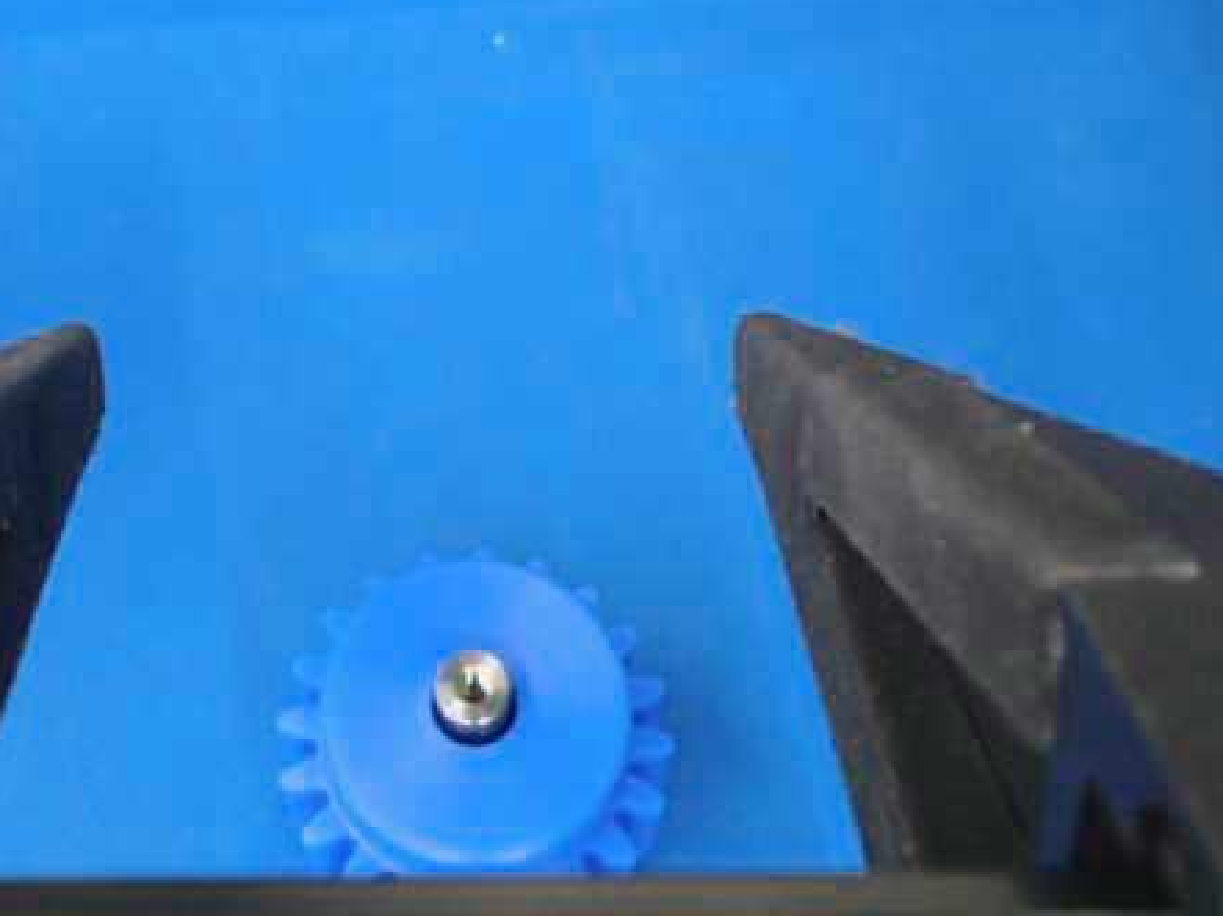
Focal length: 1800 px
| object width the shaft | 1.2 centimeters |
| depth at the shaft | 27.6 centimeters |
